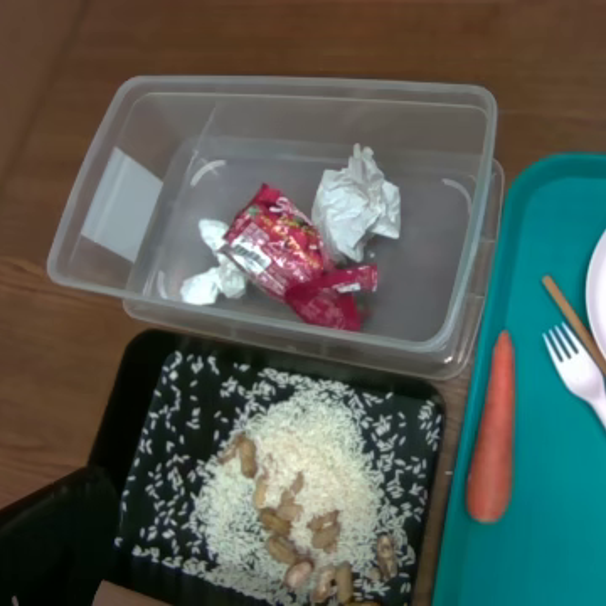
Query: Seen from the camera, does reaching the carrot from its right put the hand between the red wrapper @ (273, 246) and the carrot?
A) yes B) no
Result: B
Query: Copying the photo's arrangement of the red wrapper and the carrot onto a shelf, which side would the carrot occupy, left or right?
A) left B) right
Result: B
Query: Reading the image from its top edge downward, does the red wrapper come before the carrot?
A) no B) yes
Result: B
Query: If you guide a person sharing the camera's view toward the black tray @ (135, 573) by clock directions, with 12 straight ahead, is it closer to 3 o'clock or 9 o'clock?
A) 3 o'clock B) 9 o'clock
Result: B
